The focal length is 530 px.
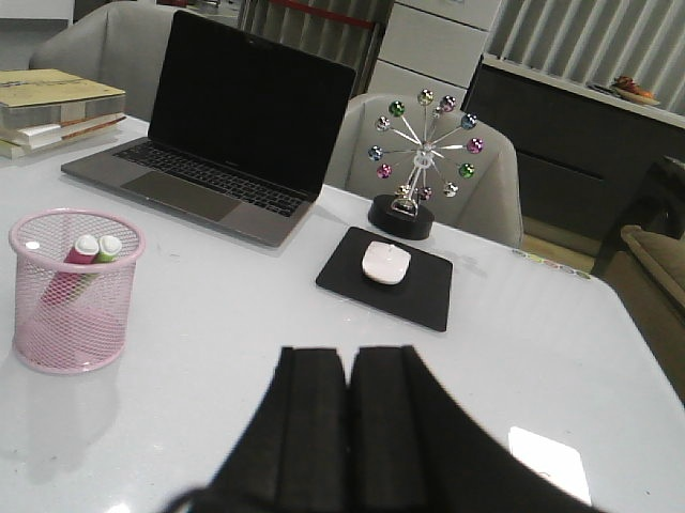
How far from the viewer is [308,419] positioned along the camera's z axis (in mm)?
86

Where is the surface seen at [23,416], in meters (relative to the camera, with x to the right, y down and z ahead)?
(-0.215, 0.117, 0.361)

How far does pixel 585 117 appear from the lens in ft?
10.333

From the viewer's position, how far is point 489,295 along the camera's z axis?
2.384ft

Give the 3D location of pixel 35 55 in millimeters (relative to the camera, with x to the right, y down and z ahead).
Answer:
(-631, -394, 1106)

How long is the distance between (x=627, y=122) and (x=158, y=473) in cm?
341.2

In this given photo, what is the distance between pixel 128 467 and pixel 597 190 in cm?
344.5

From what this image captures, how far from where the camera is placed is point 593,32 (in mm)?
3505

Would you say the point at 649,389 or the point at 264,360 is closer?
the point at 264,360

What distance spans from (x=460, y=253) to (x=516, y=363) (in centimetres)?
26.8

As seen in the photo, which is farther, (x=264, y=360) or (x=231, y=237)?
(x=231, y=237)

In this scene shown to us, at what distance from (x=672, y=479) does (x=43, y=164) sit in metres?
0.798

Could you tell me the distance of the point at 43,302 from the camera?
371 millimetres

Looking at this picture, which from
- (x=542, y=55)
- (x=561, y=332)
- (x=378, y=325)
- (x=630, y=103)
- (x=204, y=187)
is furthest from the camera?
(x=542, y=55)

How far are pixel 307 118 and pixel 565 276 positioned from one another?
48.9 centimetres

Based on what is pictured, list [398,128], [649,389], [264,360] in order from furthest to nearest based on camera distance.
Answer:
[398,128] → [649,389] → [264,360]

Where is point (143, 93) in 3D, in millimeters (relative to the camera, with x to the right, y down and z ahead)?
(-451, -348, 1224)

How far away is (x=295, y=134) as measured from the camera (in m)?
0.827

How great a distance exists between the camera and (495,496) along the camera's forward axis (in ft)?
0.214

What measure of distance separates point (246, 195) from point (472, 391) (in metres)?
0.425

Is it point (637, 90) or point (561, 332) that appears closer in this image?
point (561, 332)

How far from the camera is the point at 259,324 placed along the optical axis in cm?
52.3

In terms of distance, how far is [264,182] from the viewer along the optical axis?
834 millimetres
